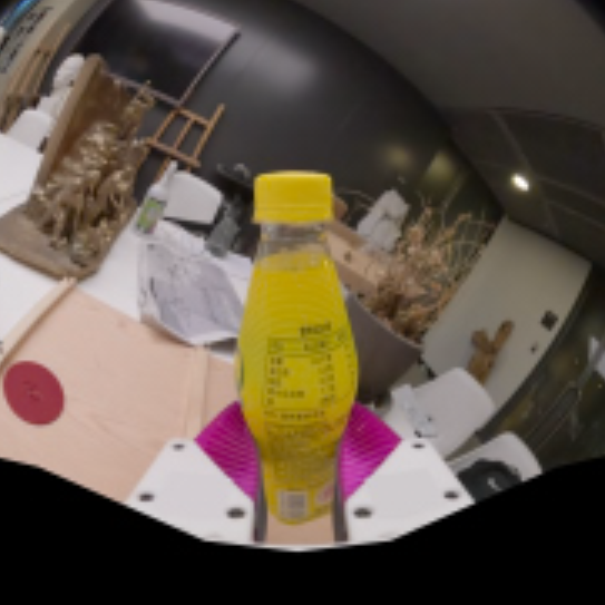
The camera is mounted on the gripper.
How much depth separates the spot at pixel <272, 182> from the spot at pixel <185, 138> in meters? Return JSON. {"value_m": 1.90}
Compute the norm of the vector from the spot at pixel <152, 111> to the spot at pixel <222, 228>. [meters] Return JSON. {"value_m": 1.86}
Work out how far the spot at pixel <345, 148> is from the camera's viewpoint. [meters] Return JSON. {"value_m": 2.37}
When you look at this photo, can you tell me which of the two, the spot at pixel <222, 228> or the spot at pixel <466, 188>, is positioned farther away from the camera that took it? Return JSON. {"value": "spot at pixel <466, 188>"}
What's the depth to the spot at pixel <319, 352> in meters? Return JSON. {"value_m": 0.10}
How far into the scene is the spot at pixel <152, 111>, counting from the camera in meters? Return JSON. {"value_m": 1.79}
